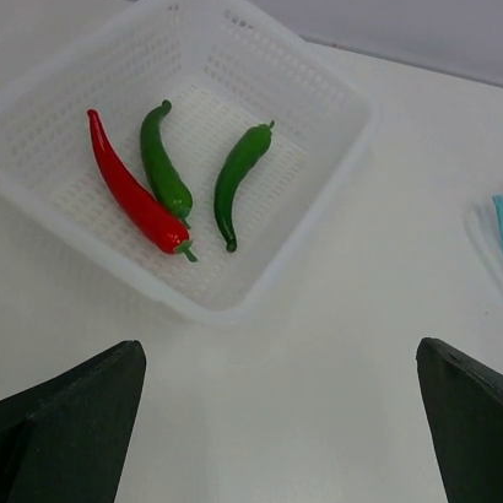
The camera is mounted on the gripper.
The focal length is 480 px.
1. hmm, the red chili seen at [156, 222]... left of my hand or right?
left
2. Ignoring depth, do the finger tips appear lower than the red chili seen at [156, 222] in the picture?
yes
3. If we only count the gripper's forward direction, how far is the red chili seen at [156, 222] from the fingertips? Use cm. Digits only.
25.1
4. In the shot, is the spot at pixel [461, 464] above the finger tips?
no
